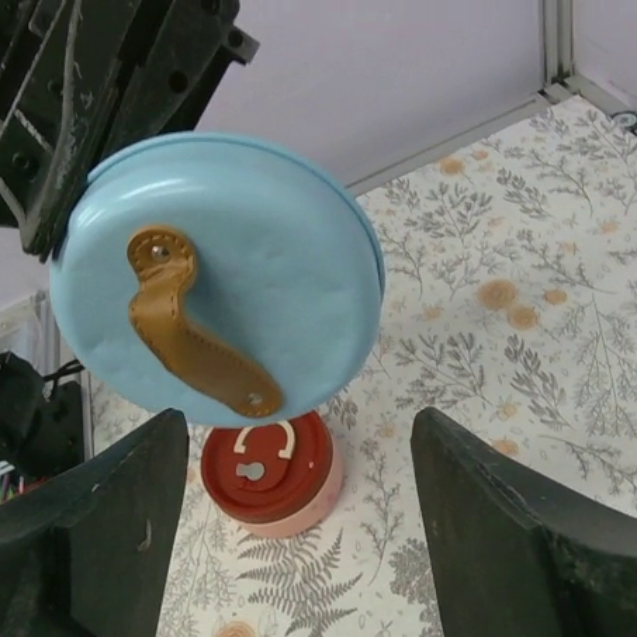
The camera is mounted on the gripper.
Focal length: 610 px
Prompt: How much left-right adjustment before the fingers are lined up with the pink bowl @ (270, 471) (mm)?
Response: Approximately 26 mm to the left.

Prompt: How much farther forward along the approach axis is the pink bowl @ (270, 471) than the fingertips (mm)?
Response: 161 mm from the fingertips.

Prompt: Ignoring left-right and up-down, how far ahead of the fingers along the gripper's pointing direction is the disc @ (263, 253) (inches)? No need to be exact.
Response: Roughly 2 in ahead of the tips.

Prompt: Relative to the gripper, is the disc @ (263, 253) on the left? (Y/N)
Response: Y.

